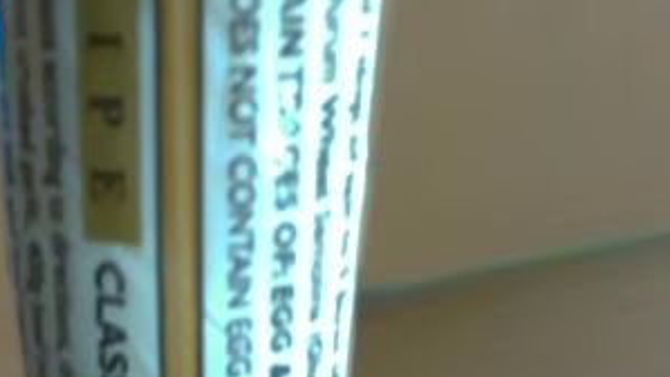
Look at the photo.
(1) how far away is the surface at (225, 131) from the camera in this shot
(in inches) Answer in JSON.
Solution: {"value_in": 2.1}
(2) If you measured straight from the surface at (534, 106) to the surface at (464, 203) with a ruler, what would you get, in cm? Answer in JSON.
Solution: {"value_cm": 15.3}
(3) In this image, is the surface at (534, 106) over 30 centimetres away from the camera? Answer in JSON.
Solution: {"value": true}
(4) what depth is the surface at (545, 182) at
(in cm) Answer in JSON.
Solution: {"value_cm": 63.6}
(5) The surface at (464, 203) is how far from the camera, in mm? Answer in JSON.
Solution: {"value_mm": 664}
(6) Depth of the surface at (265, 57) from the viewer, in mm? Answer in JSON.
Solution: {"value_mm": 52}
